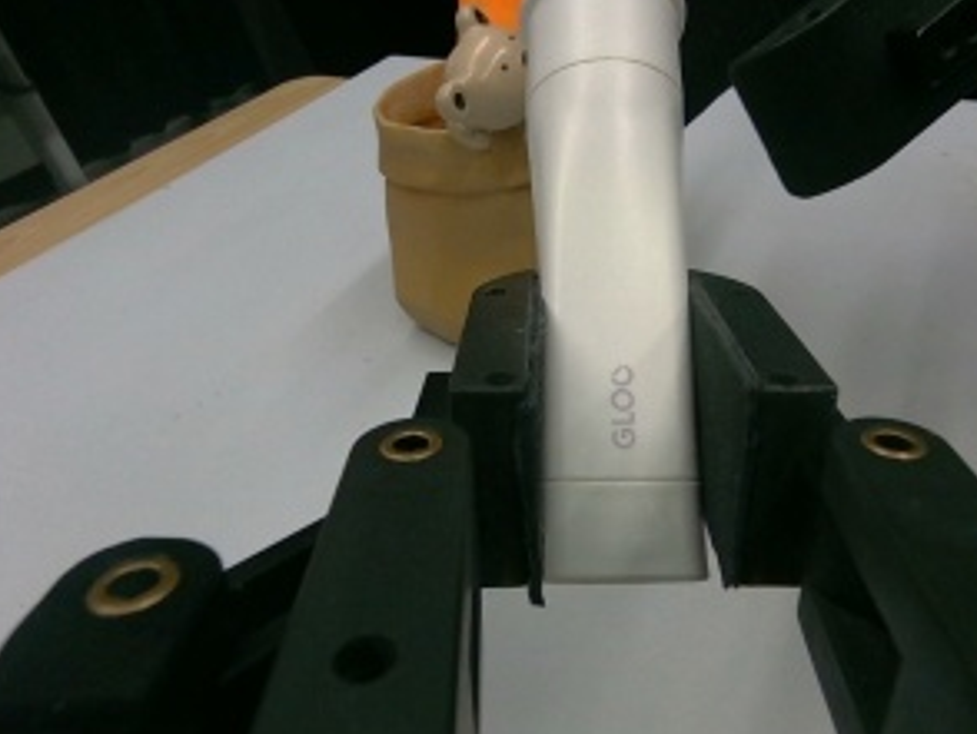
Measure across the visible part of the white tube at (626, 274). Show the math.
Real span ≈ 1.7 cm
Opposite edges: (543, 278), (685, 272)
Span in pixels = √((685 − 543)² + (278 − 272)²) = 142 px
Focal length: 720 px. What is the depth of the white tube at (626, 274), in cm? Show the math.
Distance = focal length × real span ÷ span in pixels = 720 × 1.7 ÷ 142 = 8.6 cm
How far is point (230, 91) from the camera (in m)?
2.32
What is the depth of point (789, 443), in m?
0.07
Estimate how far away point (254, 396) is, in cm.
24.8
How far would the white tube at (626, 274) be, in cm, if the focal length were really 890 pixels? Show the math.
Distance = focal length × real span ÷ span in pixels = 890 × 1.7 ÷ 142 = 10.7 cm
